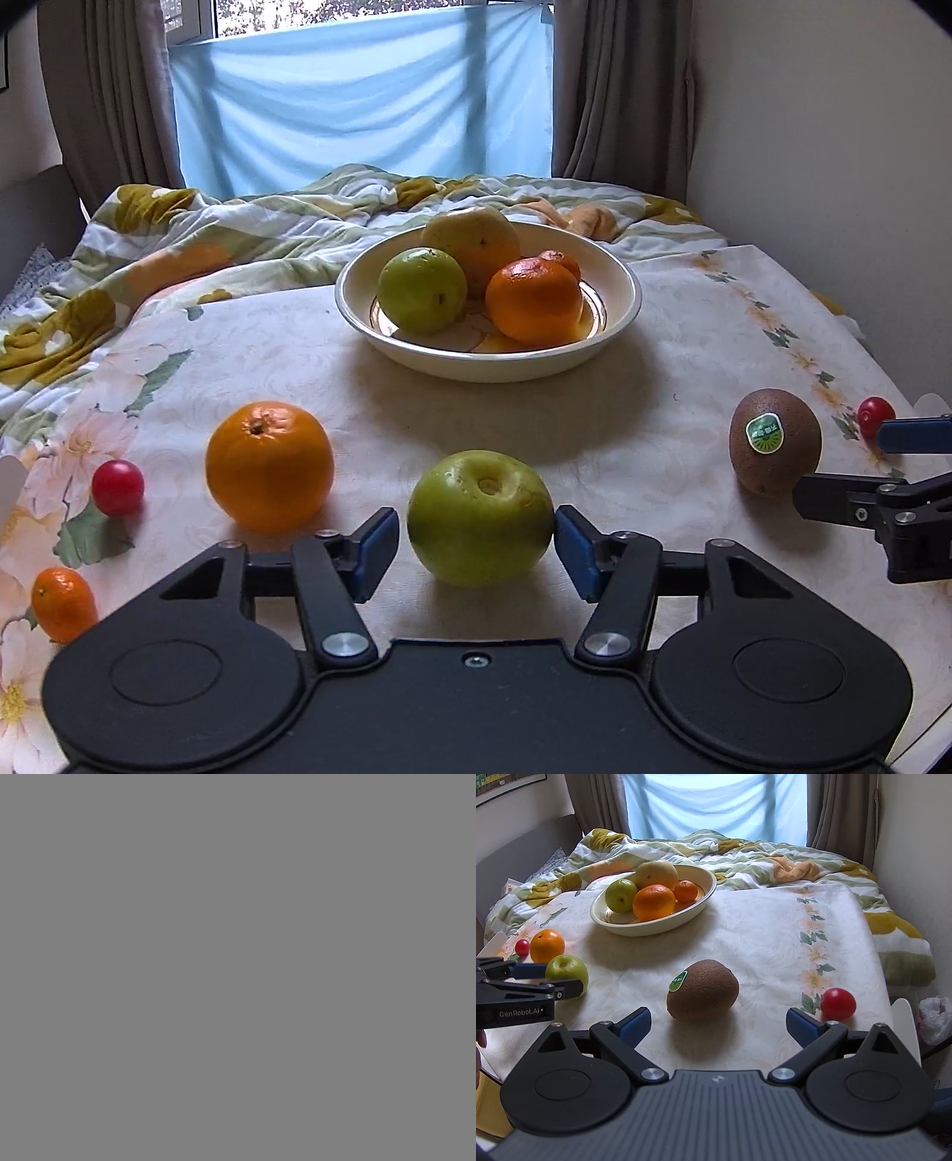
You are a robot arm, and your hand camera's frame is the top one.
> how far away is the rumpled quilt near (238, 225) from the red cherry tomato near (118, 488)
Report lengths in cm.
74.6 cm
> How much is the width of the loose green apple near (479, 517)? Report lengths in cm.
4.6 cm
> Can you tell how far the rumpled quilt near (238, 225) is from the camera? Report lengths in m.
0.717 m
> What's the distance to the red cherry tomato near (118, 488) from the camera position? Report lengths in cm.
16.2 cm
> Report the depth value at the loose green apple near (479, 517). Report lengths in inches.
4.9 in
